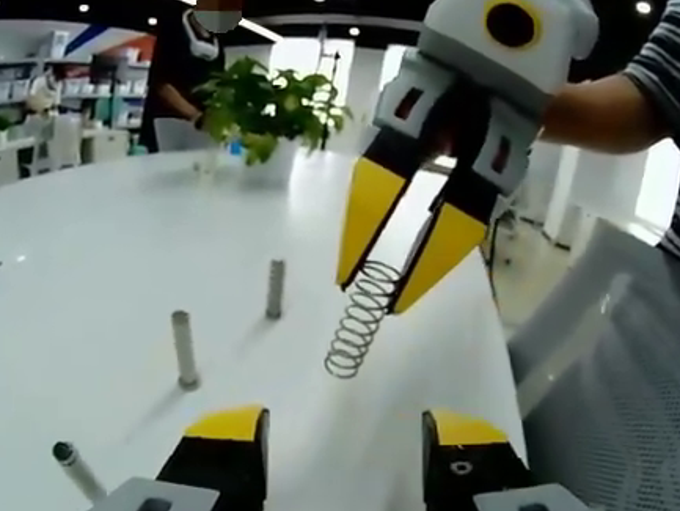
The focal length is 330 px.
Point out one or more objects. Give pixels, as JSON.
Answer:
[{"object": "spring", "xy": [360, 319]}]

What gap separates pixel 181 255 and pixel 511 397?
15.47 inches

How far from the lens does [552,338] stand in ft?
0.896

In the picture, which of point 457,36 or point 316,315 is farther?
point 316,315

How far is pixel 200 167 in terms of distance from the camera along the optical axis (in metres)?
0.706

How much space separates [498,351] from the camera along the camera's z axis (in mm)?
295

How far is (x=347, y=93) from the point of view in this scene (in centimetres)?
459.7

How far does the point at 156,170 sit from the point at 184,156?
12.99 inches

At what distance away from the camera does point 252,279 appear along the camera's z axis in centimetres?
36.2

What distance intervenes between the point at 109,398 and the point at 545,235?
17.005 feet

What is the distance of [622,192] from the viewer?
300.4 cm

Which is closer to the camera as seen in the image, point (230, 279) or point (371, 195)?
point (371, 195)

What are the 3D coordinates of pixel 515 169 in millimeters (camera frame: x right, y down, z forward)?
(81, -40, 134)

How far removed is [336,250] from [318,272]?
0.082 m

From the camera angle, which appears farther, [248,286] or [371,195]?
[248,286]

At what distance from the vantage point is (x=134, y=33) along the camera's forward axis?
10.956 feet

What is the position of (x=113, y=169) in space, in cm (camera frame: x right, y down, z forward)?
(-70.9, -26.9, 83.9)

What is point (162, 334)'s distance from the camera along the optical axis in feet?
0.806
